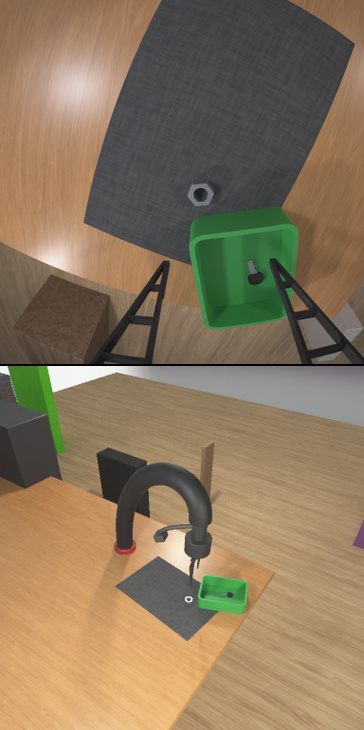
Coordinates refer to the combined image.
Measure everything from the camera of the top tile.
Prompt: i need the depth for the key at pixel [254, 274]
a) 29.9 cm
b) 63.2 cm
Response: a

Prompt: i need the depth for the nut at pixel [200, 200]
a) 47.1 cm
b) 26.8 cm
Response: b

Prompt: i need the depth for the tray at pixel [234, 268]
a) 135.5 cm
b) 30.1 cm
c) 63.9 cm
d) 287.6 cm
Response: b

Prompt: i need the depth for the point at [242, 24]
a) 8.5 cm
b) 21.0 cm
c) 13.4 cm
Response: b

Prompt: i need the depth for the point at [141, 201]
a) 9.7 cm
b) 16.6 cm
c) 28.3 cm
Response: c

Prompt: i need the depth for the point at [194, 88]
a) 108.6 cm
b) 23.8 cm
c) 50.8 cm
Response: b

